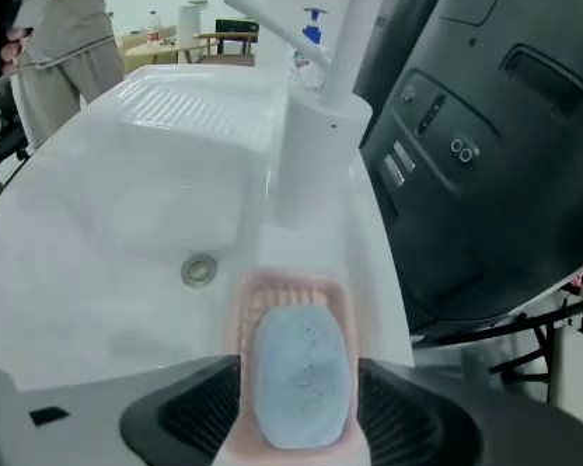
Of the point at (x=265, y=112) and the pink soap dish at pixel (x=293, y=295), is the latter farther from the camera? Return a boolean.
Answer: false
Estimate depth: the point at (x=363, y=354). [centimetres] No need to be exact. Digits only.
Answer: 13
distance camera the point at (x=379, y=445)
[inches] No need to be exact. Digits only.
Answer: 2
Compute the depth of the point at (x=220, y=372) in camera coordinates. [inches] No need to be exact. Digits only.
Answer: 3
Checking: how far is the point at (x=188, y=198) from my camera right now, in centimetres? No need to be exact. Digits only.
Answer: 38
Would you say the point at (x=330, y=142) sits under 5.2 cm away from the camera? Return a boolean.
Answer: false
